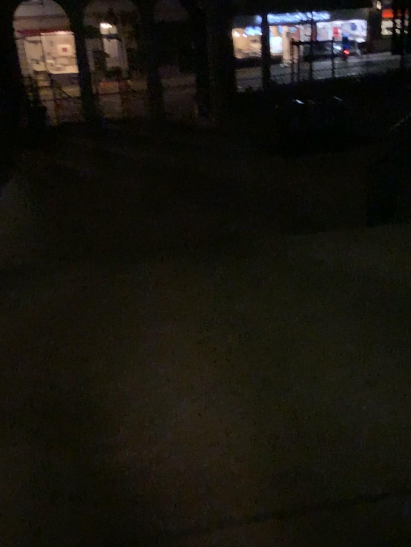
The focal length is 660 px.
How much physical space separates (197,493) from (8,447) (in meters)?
0.77

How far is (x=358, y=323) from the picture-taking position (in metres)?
3.13

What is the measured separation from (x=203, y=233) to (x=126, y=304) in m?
1.19

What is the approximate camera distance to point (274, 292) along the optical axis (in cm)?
353

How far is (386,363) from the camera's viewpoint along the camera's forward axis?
9.13 ft

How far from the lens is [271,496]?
2094 millimetres

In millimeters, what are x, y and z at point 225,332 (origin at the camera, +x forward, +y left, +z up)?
(3155, -95, -284)

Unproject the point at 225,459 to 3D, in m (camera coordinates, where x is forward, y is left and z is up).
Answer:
(2.29, -0.07, -0.65)

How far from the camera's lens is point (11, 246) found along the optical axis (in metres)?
4.53

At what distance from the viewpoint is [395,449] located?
2.25m

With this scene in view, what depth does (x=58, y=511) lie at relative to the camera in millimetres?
2111

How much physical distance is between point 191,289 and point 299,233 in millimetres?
1085

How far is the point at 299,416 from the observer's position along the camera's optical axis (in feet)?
8.17

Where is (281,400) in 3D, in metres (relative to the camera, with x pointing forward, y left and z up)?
(2.60, -0.30, -0.51)

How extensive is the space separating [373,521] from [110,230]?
10.6 feet

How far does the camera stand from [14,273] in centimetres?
403

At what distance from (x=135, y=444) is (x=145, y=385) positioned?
40cm
